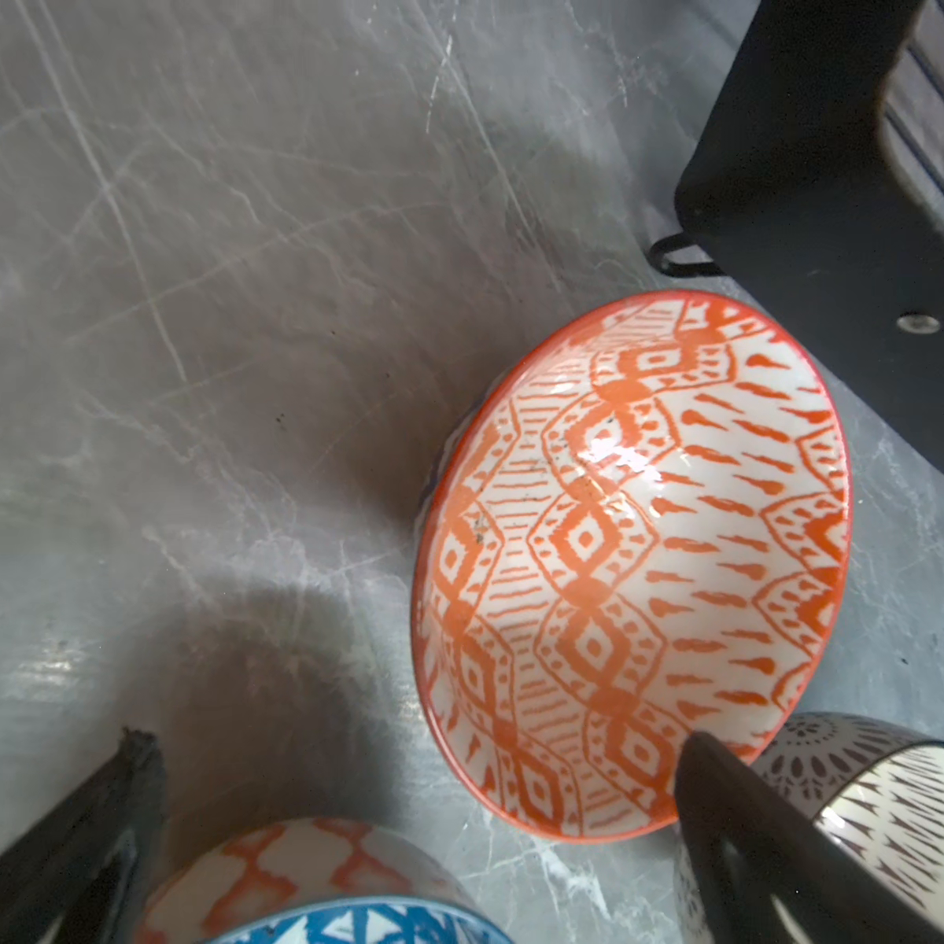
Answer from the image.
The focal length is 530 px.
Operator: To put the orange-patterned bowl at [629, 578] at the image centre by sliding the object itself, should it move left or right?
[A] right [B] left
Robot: B
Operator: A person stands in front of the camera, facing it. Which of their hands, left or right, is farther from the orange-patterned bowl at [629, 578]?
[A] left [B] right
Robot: B
